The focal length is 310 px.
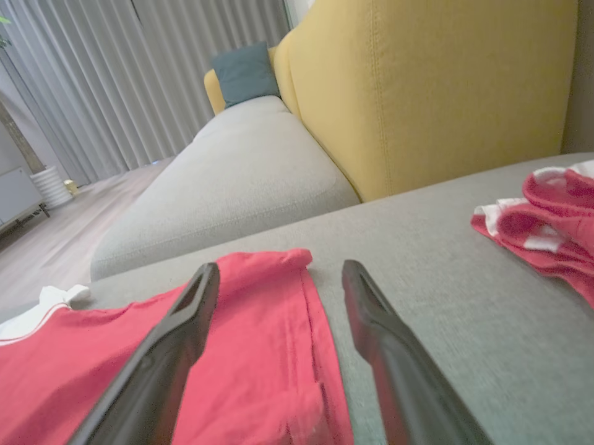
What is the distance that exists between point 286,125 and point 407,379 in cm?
110.3

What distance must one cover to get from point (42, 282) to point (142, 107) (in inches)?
101.31

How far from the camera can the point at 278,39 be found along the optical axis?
128.37 inches

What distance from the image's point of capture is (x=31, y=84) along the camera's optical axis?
10.338ft

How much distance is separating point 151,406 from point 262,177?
592mm

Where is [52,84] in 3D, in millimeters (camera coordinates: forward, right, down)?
(3174, -2635, -1504)

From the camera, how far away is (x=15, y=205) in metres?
2.338

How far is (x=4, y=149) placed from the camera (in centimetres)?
262.9

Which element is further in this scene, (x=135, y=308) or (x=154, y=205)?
(x=154, y=205)

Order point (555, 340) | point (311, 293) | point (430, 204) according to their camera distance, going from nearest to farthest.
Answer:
point (555, 340) < point (311, 293) < point (430, 204)

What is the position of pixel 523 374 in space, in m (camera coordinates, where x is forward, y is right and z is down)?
(0.152, 0.114, 0.077)

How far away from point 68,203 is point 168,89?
1597 millimetres

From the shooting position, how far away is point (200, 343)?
3.21 inches

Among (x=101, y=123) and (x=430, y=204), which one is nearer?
(x=430, y=204)

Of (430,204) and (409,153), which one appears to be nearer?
(430,204)

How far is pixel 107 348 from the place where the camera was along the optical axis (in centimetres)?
22.1

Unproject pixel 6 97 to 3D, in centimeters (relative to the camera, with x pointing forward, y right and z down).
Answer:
(293.0, -296.9, -129.7)

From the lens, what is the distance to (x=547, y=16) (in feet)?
1.356

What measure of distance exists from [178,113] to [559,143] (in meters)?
3.600

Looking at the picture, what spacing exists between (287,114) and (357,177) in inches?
38.13

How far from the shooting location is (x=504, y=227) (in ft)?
0.737

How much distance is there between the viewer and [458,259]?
9.37 inches

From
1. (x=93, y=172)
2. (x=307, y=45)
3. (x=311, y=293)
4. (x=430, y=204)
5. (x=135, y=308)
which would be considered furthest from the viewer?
(x=93, y=172)
